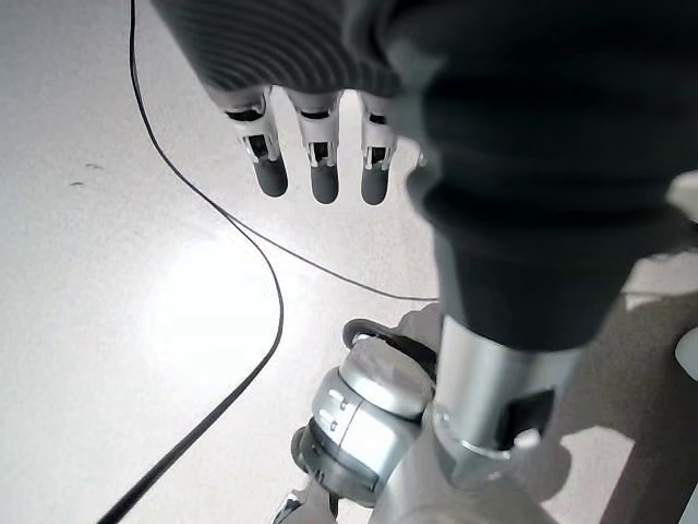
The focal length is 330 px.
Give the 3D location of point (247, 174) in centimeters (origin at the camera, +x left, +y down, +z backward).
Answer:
(17.3, -20.5, -60.8)

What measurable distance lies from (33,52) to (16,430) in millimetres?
734

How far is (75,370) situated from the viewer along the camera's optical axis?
0.649m

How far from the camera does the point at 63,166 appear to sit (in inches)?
25.46

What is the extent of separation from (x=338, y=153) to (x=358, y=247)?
16.9 centimetres

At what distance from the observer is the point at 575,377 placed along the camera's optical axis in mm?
574

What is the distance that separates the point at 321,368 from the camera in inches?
23.55

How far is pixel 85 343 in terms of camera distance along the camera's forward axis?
646 mm

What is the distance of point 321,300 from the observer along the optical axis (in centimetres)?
59.8

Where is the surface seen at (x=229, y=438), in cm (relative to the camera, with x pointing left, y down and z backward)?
(20.6, 27.3, -61.5)

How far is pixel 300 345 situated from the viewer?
603 mm

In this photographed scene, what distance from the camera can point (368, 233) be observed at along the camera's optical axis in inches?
23.35

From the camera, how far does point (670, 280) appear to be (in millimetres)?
553

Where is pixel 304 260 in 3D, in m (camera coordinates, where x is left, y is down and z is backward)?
(0.069, -0.050, -0.600)

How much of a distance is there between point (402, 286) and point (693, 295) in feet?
1.515

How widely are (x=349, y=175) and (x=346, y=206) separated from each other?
5.6cm

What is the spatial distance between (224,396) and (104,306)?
28.5 centimetres

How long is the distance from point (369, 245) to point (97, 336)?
0.539 m
